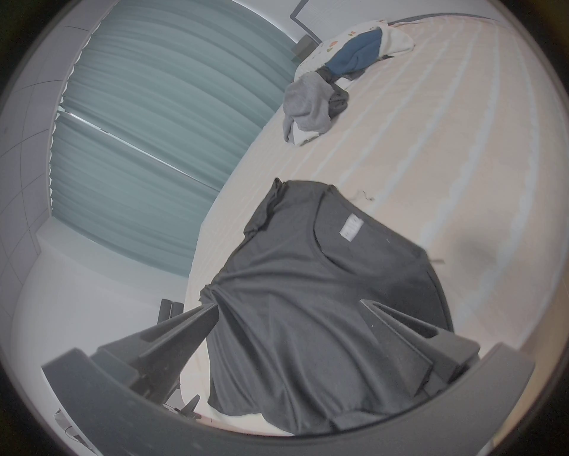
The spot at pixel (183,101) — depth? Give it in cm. 93.9 centimetres
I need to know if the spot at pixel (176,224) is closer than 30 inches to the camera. no
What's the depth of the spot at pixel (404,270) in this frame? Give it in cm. 12.2 centimetres
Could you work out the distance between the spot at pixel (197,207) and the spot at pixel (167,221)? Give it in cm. 43.3 centimetres
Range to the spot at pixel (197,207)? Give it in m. 1.582 metres
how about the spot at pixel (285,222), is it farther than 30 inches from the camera no
